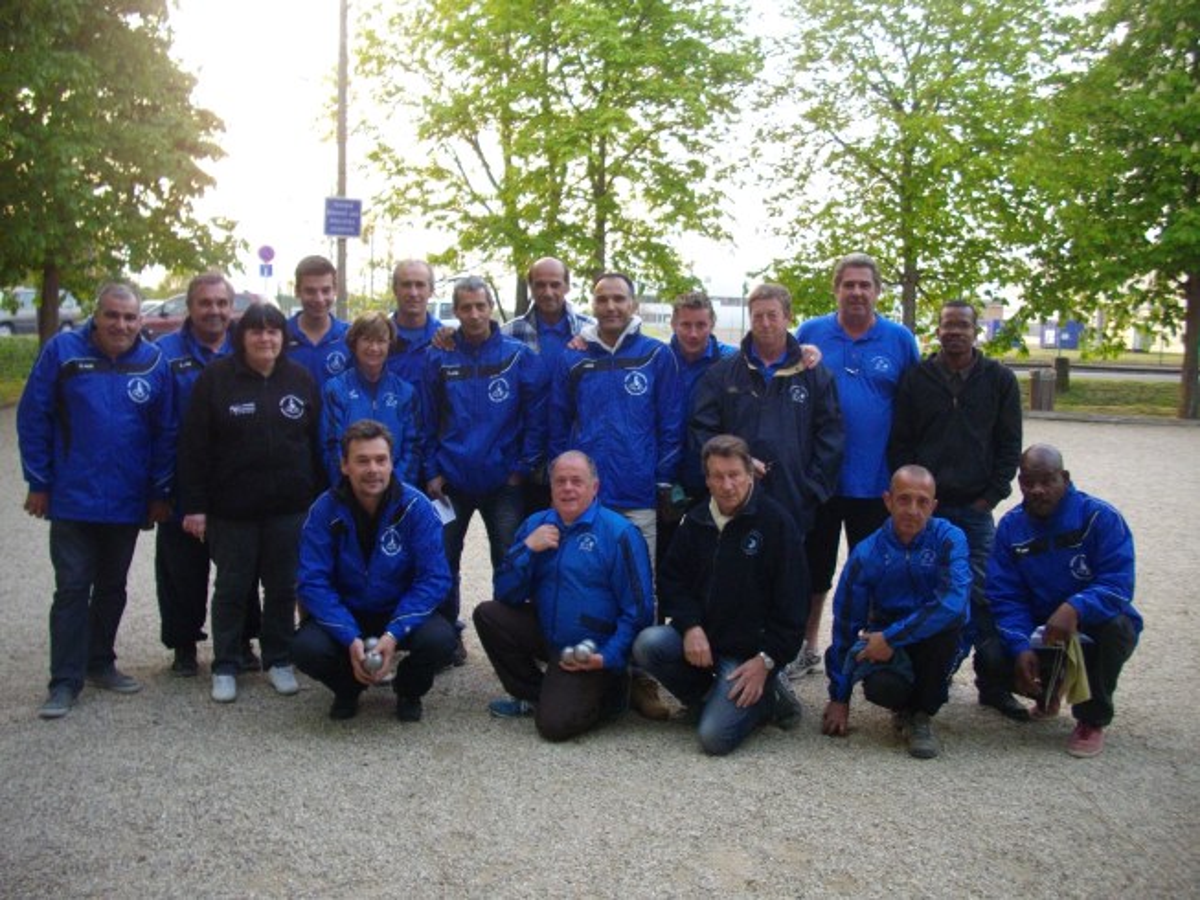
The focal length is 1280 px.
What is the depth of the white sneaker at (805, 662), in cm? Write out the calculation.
Edge pixels: (803, 643), (803, 677)
True size parallel to the image plane: about 15.1 cm
Size in pixels = 677 - 643 = 34 px
Depth = focal length * true size / size in pixels = 1280 * 15.1 / 34 = 568.5 cm
